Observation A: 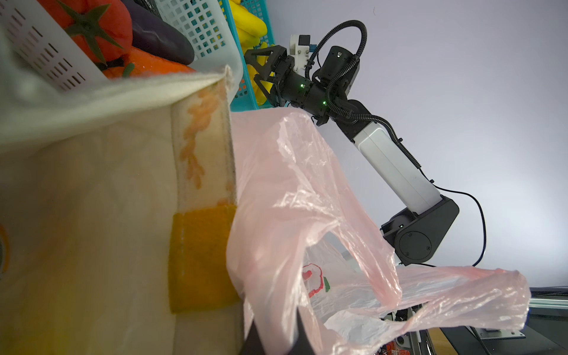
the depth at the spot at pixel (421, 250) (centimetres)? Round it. 34
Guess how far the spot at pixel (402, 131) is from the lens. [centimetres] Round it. 60
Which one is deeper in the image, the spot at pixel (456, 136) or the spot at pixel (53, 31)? spot at pixel (456, 136)
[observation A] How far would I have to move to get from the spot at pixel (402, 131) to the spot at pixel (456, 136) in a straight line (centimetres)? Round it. 14
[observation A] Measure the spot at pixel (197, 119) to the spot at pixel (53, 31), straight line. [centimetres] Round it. 13
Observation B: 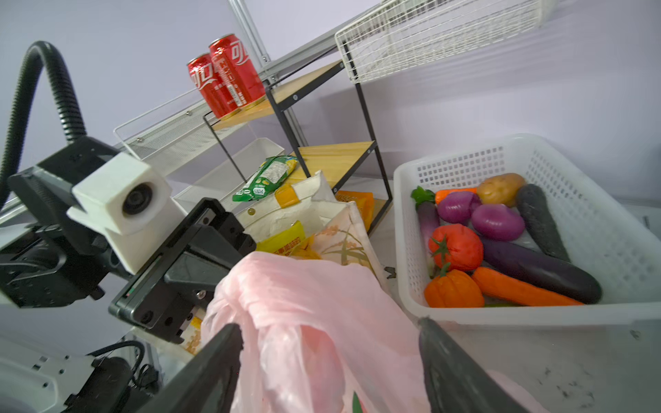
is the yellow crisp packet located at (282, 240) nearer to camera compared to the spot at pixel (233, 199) yes
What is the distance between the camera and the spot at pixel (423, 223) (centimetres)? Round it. 47
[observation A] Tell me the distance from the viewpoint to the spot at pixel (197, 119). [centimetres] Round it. 9
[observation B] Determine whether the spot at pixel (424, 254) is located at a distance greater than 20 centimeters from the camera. yes
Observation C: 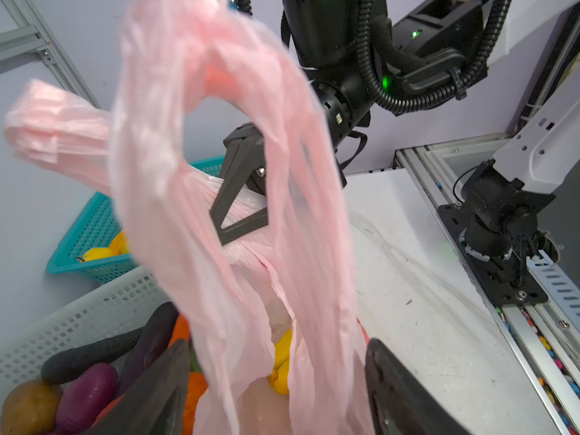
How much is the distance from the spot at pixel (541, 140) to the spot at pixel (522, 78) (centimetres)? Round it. 40
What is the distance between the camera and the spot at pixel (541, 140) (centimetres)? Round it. 30
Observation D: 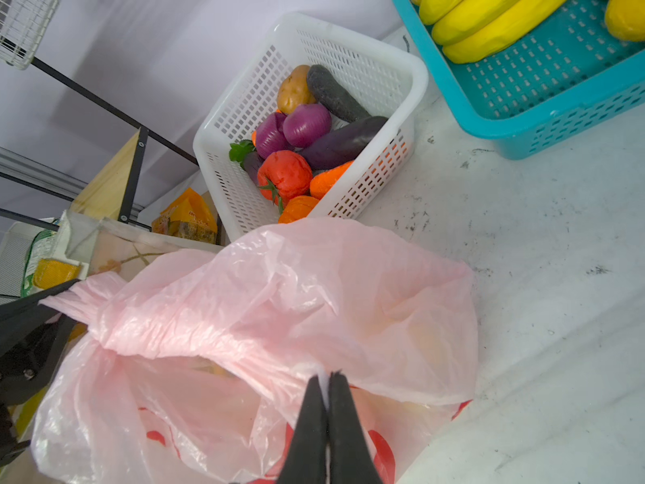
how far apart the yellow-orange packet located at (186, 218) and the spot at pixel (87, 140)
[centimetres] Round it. 38
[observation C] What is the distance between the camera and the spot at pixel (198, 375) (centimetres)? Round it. 31
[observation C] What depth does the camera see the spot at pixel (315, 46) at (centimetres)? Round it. 19
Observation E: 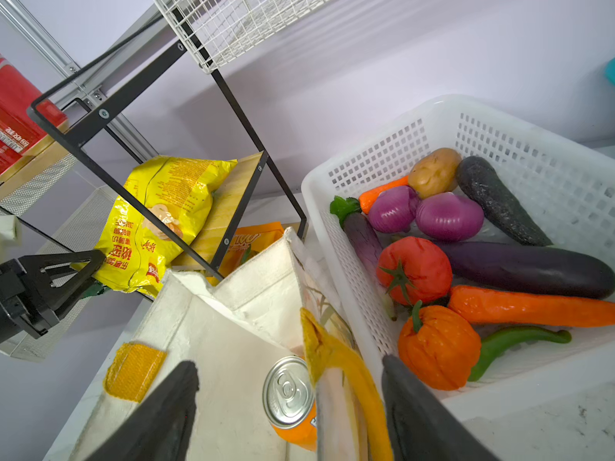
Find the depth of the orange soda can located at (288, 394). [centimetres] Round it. 23
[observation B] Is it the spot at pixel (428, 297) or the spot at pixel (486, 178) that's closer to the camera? spot at pixel (428, 297)
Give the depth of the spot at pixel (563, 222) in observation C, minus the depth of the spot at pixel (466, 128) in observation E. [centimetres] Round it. 7
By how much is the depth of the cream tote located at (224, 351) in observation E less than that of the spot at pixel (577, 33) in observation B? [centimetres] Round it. 8
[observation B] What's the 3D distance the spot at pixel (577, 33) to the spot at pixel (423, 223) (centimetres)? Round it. 34
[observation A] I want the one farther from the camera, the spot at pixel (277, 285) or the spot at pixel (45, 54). spot at pixel (45, 54)
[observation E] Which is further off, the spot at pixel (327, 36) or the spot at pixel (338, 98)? spot at pixel (338, 98)
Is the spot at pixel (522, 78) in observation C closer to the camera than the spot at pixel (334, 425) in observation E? no
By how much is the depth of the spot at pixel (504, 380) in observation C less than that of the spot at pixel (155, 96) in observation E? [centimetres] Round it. 23
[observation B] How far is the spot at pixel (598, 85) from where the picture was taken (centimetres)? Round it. 35
